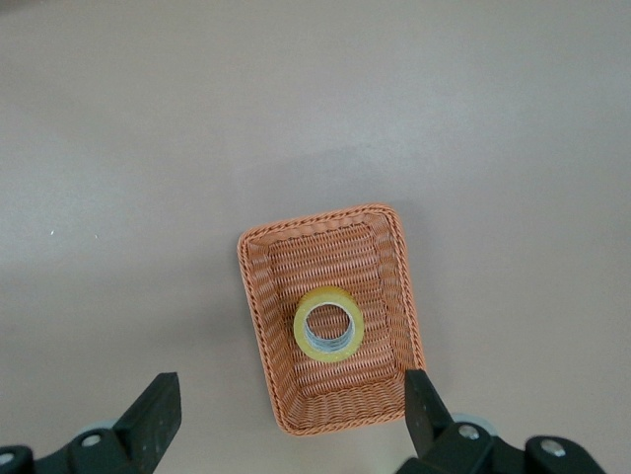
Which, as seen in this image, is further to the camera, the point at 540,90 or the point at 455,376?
the point at 455,376

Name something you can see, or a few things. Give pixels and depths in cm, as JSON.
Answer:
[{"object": "basket", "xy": [340, 411], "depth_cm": 61.4}]

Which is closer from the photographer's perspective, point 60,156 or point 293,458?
point 60,156

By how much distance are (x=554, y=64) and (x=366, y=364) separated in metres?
0.56

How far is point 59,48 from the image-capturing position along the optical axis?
0.59 metres

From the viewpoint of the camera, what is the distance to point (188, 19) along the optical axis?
0.58 metres

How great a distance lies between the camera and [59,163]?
61.6 centimetres

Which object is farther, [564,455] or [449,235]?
[449,235]

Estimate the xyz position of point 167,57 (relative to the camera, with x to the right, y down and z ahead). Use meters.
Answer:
(-0.235, -0.281, 0.589)

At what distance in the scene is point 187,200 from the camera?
619 millimetres

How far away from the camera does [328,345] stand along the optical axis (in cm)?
62.5

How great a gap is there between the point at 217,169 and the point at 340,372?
39.6 cm

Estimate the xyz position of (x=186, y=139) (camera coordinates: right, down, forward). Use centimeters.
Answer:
(-20.9, -15.7, 60.5)

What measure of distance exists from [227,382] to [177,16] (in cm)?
59.8

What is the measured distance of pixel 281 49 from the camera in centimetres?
58.3

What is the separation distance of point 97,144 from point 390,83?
0.48m

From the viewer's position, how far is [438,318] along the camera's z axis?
25.00 inches

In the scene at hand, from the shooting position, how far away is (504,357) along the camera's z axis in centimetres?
64.1
